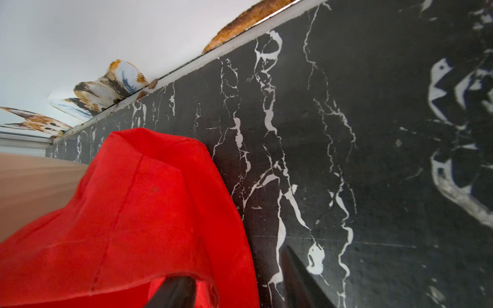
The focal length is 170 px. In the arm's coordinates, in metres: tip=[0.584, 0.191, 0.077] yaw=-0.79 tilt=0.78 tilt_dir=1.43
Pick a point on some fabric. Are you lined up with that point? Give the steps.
Fabric: at (72, 246)
Where the gripper would land if lowered straight down: (276, 229)
Error right in the picture ~ -0.065 m
Error up in the picture ~ 0.007 m (measured in the arm's xy plane; from this camera angle, the point appears below the landing spot)
Picture right, in the arm's axes = (cos(yaw), sin(yaw)) = (cos(-0.79), sin(-0.79)) = (0.704, -0.710)
Picture up, in the arm's axes = (-sin(yaw), cos(yaw)) = (0.710, 0.704)
Move = error right * picture right + error up * picture up = -0.065 * (0.704, -0.710) + 0.007 * (0.710, 0.704) = (-0.041, 0.051) m
Goal = tip + move = (0.584, 0.191) + (-0.041, 0.051) = (0.543, 0.242) m
Length of the move = sqrt((-0.041)**2 + 0.051**2) = 0.065 m
Lined up (within 0.02 m)? 0.065 >= 0.02, so no
